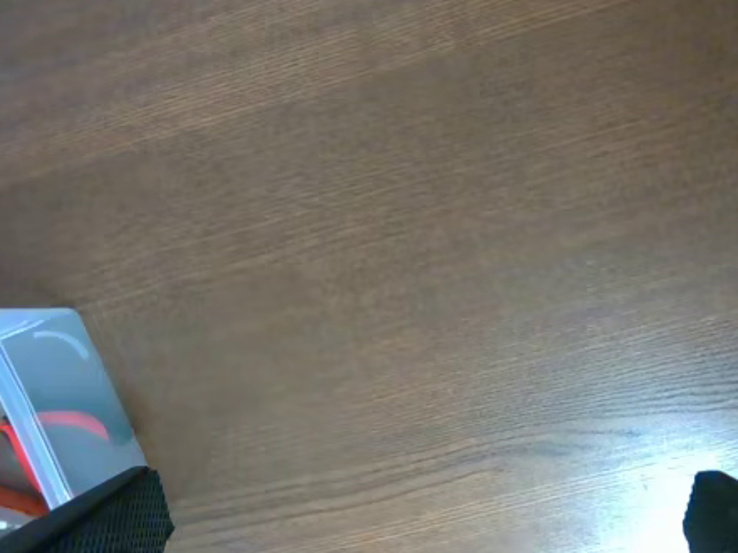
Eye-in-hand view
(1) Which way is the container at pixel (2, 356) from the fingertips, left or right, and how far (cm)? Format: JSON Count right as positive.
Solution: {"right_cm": -21.2}
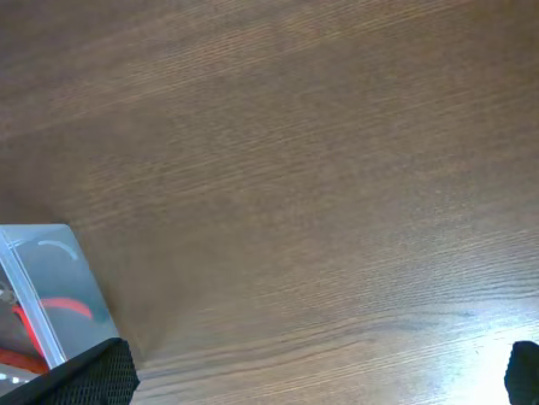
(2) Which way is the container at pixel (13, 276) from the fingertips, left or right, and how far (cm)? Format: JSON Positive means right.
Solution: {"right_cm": -21.2}
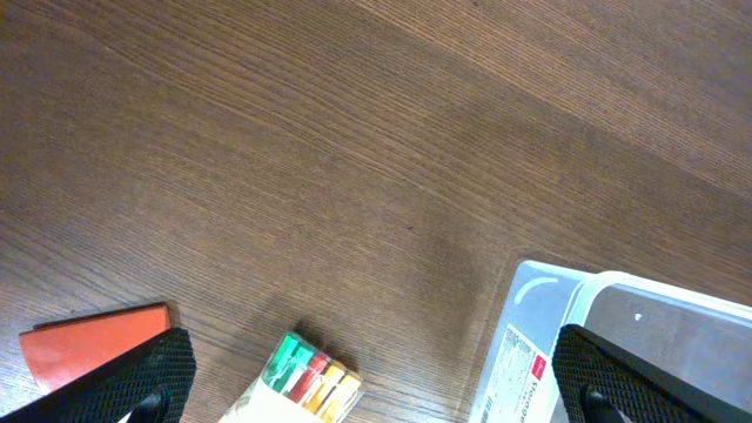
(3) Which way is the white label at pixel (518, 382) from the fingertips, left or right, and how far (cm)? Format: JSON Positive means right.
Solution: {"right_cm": 8.8}
